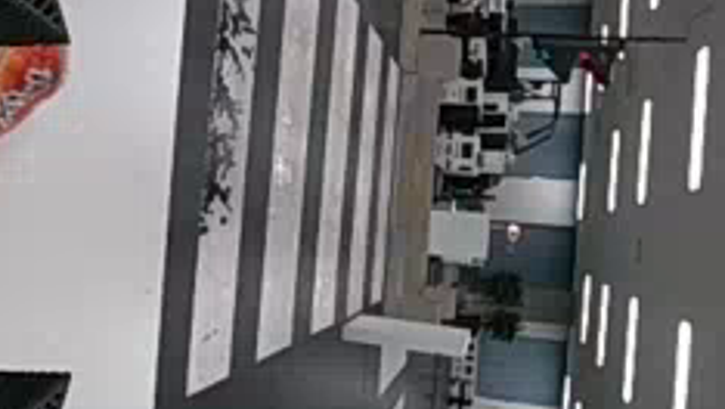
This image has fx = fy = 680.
Can you tell how far the surface at column 426, row 13 is from the camera, in centimeters? Round it. Don't use digits.
Answer: seven hundred five centimetres
Can you tell how far the surface at column 584, row 345 is from the camera, in centimeters? Round it. Don't use digits.
Answer: one thousand one hundred seventy-one centimetres
Can you tell how far the surface at column 131, row 128 is from the camera, in centimeters? Round it. Don't use digits.
Answer: sixty-six centimetres
Can you tell how far the surface at column 491, row 82 is from the camera, in centimeters? Round it. Don't use digits.
Answer: nine hundred seventy-nine centimetres
Can you tell how far the surface at column 233, row 38 is from the camera, in centimeters? Round it. Don't use digits.
Answer: two hundred seventy-one centimetres
Can you tell how far the surface at column 221, row 26 is from the camera, in centimeters? Round it. Don't use digits.
Answer: two hundred fifty-nine centimetres
